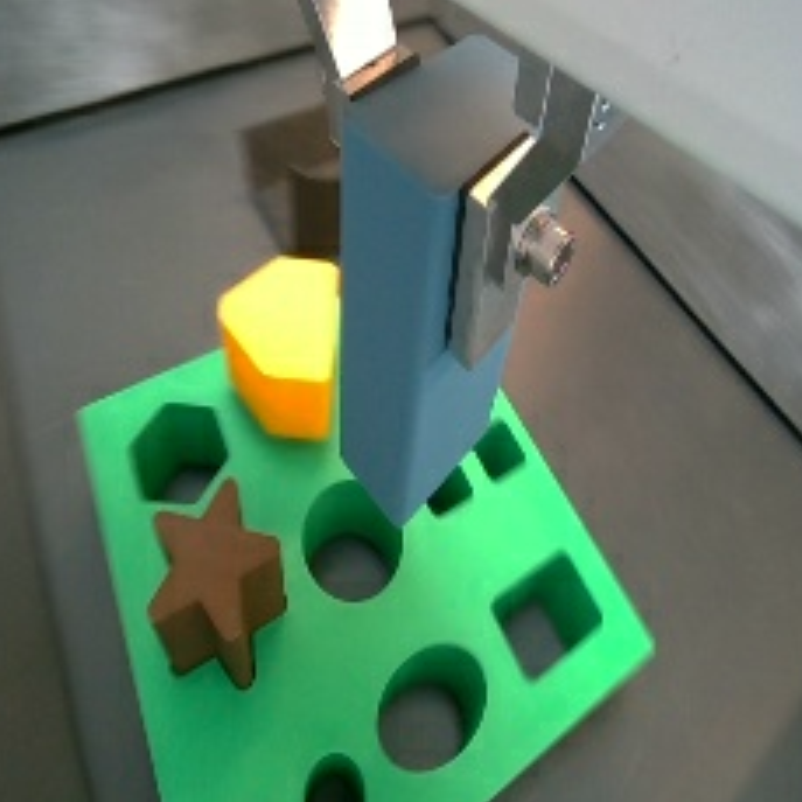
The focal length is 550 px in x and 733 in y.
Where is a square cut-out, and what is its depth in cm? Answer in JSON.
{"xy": [544, 618], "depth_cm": 32.7}
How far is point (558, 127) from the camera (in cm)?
10.1
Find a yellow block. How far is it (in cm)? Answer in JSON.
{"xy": [278, 323], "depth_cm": 28.2}
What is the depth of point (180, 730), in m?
0.24
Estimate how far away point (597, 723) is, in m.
0.30
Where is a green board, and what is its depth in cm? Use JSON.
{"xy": [499, 541], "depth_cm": 29.6}
